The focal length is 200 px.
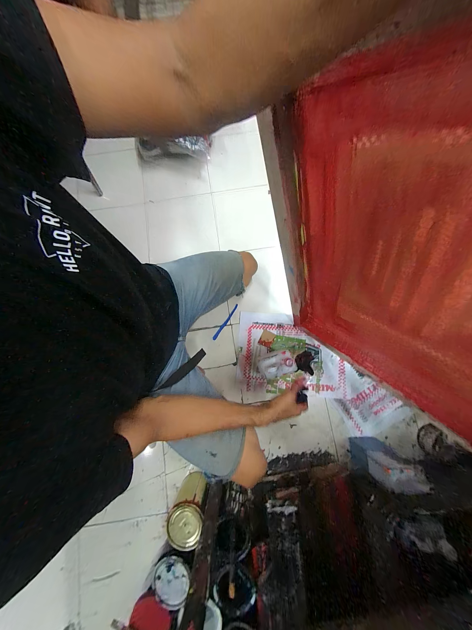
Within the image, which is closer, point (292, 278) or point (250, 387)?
point (292, 278)

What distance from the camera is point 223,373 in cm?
74.2

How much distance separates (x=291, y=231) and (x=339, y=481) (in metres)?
0.75

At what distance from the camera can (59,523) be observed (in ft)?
0.67

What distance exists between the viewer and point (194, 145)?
31.36 inches

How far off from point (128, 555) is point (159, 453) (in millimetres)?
291

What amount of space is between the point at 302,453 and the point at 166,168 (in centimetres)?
127.0

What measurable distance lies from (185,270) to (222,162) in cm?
67.9

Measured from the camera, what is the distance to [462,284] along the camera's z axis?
27.7 centimetres

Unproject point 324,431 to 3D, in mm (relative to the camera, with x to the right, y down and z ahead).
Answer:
(310, 408, 697)

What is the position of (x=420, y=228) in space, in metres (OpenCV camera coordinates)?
(0.259, -0.121, 0.279)

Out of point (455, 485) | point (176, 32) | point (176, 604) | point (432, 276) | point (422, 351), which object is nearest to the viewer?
point (176, 32)

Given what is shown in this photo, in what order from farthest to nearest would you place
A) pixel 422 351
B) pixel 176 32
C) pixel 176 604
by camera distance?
1. pixel 176 604
2. pixel 422 351
3. pixel 176 32

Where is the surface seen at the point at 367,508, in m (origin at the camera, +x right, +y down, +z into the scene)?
(0.361, 0.531, 0.547)

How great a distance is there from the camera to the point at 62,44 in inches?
5.60

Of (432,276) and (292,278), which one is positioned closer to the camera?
(432,276)

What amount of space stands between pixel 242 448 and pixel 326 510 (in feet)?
1.15

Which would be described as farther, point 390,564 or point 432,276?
point 390,564

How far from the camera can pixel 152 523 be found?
65.3 centimetres

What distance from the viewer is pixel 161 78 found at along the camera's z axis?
0.580 feet

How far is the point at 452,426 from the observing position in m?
0.44

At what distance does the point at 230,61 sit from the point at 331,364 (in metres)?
0.78

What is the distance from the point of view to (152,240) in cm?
92.4
